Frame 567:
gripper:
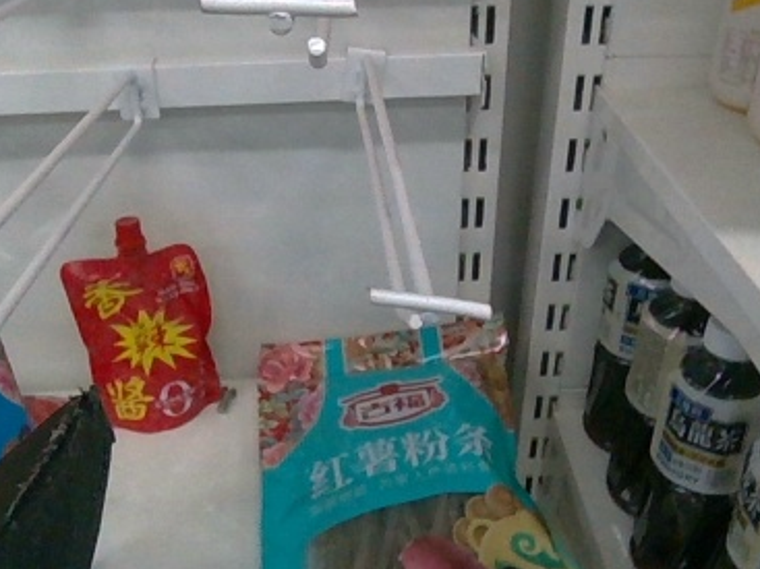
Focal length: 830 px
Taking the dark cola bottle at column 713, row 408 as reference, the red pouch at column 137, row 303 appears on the left side in the photo.
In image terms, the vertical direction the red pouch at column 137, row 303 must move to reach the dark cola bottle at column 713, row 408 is down.
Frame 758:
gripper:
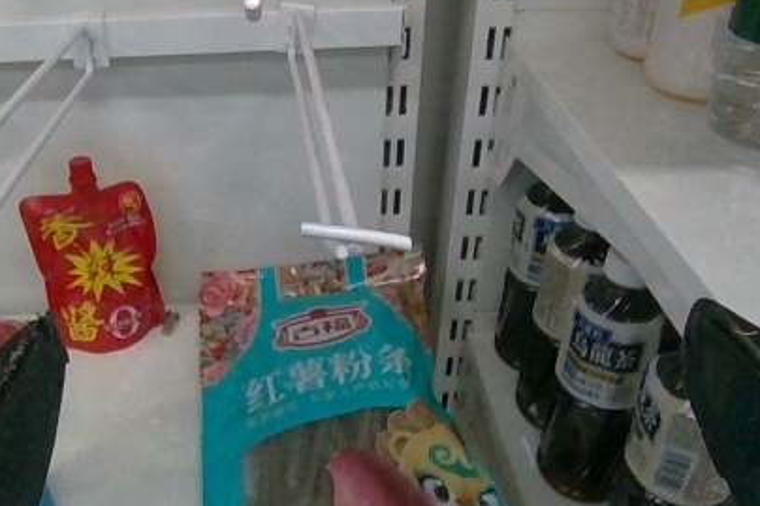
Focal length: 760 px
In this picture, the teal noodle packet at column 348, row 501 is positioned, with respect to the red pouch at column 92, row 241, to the right.
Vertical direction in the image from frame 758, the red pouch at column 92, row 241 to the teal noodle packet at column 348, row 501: down.
